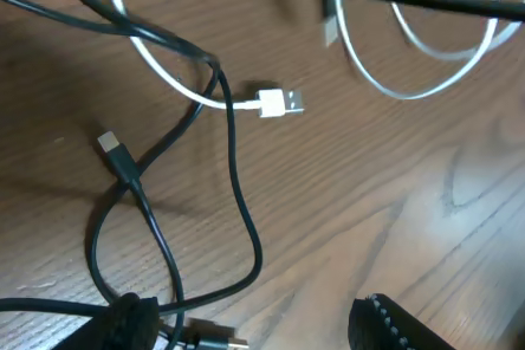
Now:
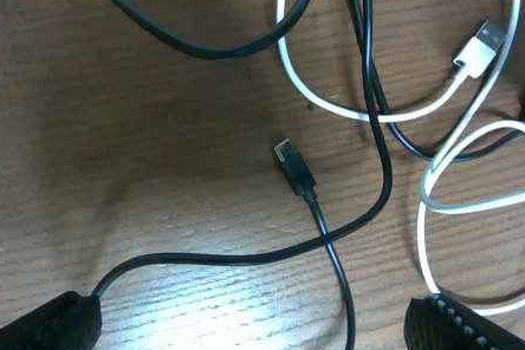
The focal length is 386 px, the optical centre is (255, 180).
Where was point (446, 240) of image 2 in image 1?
[215, 241]
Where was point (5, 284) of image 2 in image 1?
out of view
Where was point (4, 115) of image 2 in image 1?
out of view
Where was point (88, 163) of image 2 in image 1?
out of view
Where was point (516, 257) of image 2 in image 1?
[282, 235]
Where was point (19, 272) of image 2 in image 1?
out of view
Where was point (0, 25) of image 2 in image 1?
out of view
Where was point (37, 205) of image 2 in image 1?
out of view
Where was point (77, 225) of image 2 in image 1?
out of view
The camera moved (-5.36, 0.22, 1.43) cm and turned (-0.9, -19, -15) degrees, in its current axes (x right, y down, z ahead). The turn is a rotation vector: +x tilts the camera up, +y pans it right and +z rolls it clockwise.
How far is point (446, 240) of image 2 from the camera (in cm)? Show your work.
Match in image 1: (215, 241)
Lens distortion: small
With the camera's turn undone = (215, 241) rotated by (0.9, 19, 15) degrees = (329, 240)
Disparity in x = 329 - 446 = -117 px
Pixels from centre = 329 - 255 = 74 px
Depth = (focal length * move right - pixels from centre * move ahead) / disparity = (386 * (-5.36) - 74 * 1.43) / (-117) = (-2068.96 - 105.82) / (-117) = -2174.78 / (-117) = 18.6 cm
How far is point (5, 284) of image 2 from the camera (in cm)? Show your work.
Match in image 1: out of view, so can't triangulate
Depth: about 14.2 cm
